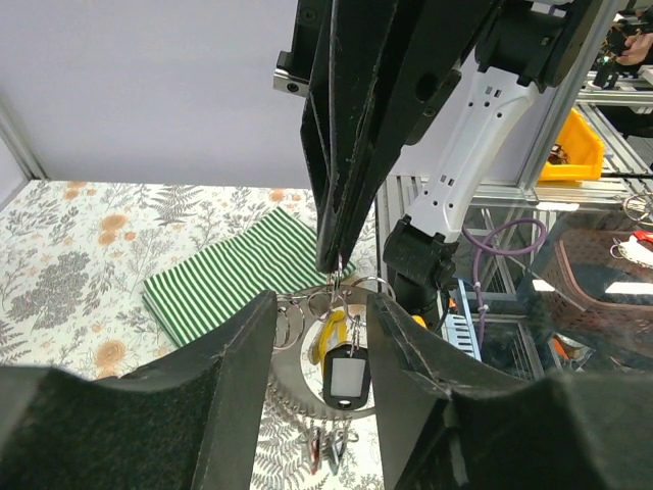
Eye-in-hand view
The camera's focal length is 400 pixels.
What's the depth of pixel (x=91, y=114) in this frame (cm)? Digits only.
75.5
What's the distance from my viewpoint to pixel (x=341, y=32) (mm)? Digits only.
128
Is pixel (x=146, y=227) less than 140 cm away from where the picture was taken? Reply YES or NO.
YES.
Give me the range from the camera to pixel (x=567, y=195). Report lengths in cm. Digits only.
78.6
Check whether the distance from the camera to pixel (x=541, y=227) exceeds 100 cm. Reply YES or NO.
NO.
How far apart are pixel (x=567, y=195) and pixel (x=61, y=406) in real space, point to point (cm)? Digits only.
91.0
